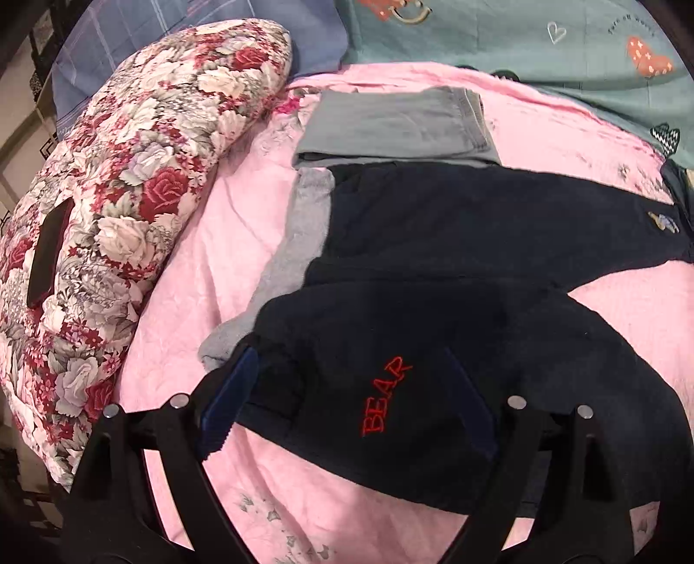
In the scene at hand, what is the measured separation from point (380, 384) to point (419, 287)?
0.227 feet

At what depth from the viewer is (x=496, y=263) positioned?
0.614 feet

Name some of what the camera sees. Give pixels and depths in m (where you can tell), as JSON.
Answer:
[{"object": "folded grey garment", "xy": [390, 126], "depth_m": 0.286}, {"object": "teal pillowcase", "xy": [520, 39]}, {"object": "floral pillow", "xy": [121, 182]}, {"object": "dark phone", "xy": [47, 256]}, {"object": "pink bedsheet", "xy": [208, 242], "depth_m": 0.268}]

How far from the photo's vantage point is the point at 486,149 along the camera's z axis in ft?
0.854

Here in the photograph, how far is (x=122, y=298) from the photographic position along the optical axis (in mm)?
207

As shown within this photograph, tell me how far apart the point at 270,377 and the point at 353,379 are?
52 millimetres

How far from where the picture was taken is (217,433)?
0.226 ft

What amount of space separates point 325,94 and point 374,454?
46.3 centimetres

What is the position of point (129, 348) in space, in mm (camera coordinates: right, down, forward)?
(-240, 80, 215)

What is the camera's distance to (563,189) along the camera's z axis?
19.8 cm

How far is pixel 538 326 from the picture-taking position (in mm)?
152

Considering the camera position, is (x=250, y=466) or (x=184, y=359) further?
(x=184, y=359)

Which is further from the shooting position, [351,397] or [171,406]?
[351,397]

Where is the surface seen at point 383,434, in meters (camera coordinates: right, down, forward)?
(0.021, 0.094, 0.138)

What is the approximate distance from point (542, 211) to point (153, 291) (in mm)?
425

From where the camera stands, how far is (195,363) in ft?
0.646

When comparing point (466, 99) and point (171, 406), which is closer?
point (171, 406)

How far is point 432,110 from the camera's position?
0.279 metres
